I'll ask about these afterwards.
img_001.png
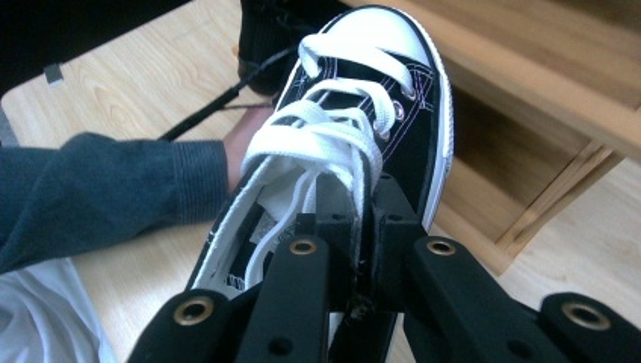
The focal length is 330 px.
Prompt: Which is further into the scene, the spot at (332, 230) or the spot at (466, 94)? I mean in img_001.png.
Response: spot at (466, 94)

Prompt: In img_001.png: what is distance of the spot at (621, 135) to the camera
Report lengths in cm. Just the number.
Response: 15.5

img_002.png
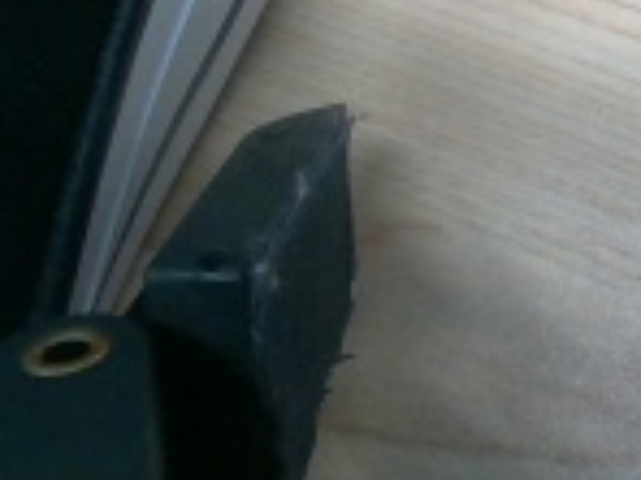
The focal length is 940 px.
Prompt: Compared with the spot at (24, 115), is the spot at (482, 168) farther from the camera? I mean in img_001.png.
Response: No

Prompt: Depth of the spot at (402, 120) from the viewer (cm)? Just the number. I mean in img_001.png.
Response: 13.5

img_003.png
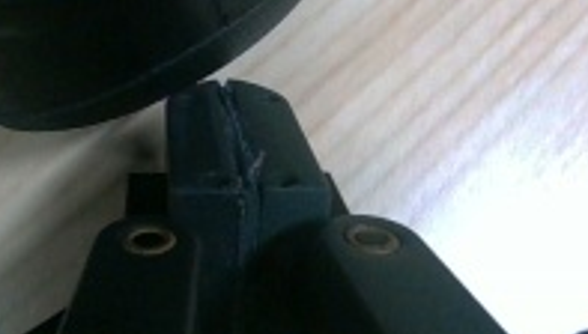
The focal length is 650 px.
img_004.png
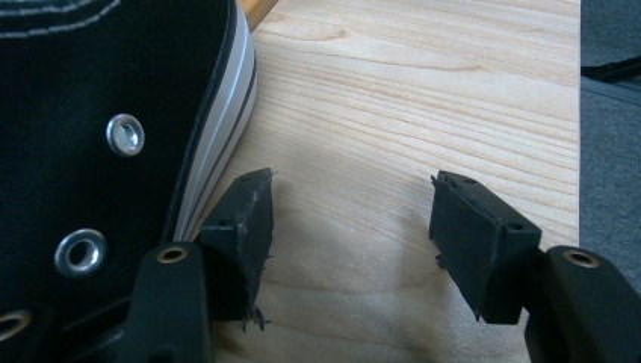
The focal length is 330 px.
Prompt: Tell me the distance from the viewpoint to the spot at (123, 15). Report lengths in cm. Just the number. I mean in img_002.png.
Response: 9.0

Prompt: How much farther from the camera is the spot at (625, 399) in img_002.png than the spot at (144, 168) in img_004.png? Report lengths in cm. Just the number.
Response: 2.3

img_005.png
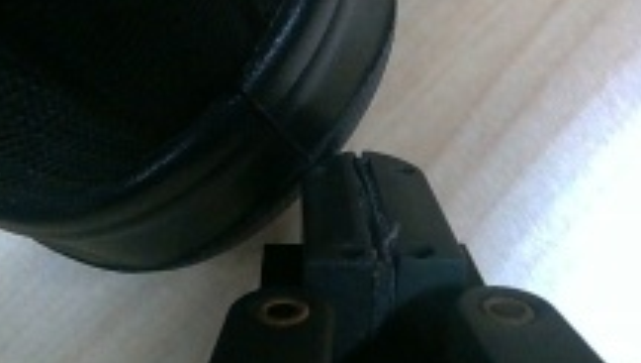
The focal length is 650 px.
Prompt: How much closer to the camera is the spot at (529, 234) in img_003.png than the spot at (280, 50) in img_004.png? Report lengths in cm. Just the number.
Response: 2.6

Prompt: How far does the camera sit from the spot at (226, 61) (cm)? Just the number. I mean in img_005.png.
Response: 9.7

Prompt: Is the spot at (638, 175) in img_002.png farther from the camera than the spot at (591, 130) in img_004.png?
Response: No

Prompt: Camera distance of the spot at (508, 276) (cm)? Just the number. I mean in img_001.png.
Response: 30.7

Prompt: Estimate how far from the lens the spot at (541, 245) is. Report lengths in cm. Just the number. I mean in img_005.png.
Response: 12.9

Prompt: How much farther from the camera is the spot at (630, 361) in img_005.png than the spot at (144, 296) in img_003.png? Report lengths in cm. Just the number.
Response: 6.2

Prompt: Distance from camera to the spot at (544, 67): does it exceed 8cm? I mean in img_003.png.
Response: Yes

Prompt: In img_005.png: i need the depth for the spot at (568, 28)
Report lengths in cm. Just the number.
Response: 13.1

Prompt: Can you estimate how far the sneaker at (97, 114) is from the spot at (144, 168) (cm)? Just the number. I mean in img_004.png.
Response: 1.5

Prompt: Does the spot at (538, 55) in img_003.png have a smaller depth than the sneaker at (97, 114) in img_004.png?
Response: No

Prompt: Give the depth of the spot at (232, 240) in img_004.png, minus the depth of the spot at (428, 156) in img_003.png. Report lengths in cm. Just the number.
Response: -6.3

